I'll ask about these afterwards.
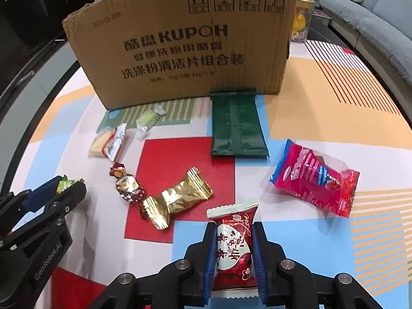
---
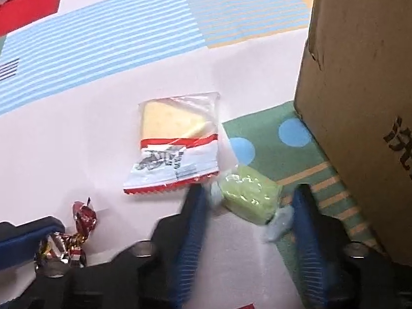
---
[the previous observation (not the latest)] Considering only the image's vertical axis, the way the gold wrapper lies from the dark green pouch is down.
